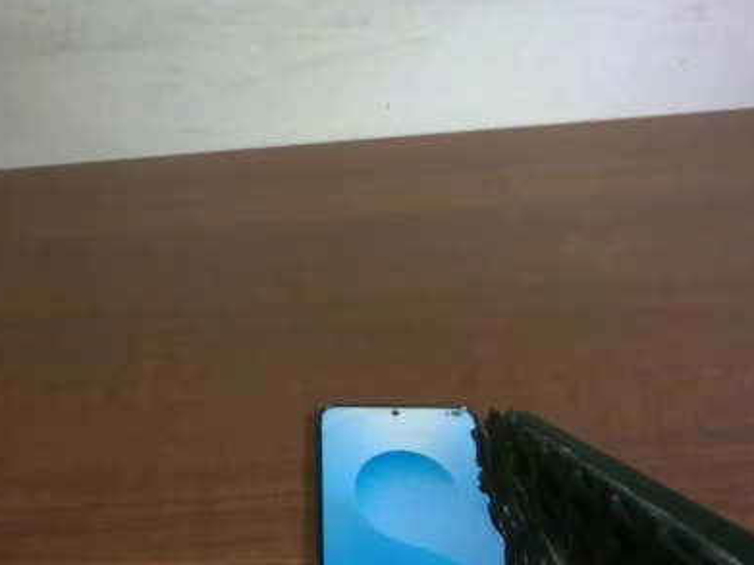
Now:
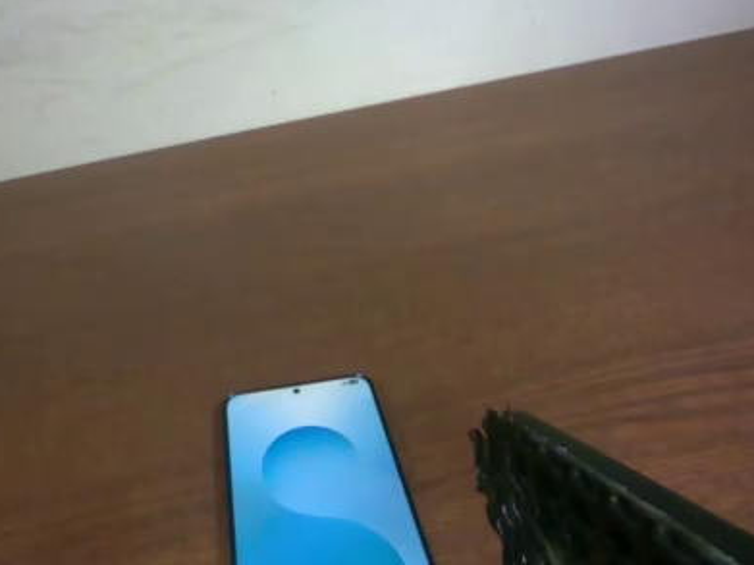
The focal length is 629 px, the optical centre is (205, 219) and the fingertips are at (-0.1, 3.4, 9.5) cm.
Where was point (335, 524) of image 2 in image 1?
[427, 555]
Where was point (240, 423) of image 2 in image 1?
[334, 435]
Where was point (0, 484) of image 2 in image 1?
[89, 457]
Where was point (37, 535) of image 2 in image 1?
[123, 512]
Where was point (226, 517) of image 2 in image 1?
[315, 528]
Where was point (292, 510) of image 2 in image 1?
[383, 532]
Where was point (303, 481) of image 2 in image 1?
[397, 505]
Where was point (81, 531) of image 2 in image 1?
[168, 516]
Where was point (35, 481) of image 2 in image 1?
[123, 459]
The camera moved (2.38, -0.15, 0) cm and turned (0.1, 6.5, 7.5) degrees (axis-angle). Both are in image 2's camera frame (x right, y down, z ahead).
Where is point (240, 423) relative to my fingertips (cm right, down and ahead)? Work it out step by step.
In image 1: (334, 435)
Lens distortion: small
Corrected for the turn = (334, 435) rotated by (-0.1, -6.5, -7.5) degrees = (288, 418)
Disparity in x = 288 - 240 = 48 px
Pixels from centre = 288 - 205 = 83 px
Depth = (focal length * move right - pixels from centre * move ahead) / disparity = (629 * 2.38 - 83 * 0) / 48 = (1497.02 - 0) / 48 = 1497.02 / 48 = 31.2 cm
Right of the camera = (x - centre x) * depth / focal length = (240 - 205) * 31.2 / 629 = 1.7 cm
Down from the camera = (y - centre y) * depth / focal length = (423 - 219) * 31.2 / 629 = 10.1 cm
Offset = (right, down, depth) - fingertips = (1.7, 10.1, 31.2) - (-0.1, 3.4, 9.5) = (1.8, 6.7, 21.7) cm
Would closing now pinch that exact spot? no
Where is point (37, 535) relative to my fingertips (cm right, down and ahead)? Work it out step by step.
In image 1: (123, 512)
Lens distortion: small
Corrected for the turn = (123, 512) rotated by (-0.1, -6.5, -7.5) degrees = (89, 532)
Disparity in x = 89 - 37 = 52 px
Pixels from centre = 89 - 205 = -116 px
Depth = (focal length * move right - pixels from centre * move ahead) / disparity = (629 * 2.38 - (-116) * 0) / 52 = (1497.02 - 0) / 52 = 1497.02 / 52 = 28.8 cm
Right of the camera ~ -7.8 cm
Down from the camera ~ 14.6 cm
Offset = (right, down, depth) - fingertips = (-7.8, 14.6, 28.8) - (-0.1, 3.4, 9.5) = (-7.7, 11.2, 19.3) cm
Would closing now pinch that exact spot? no
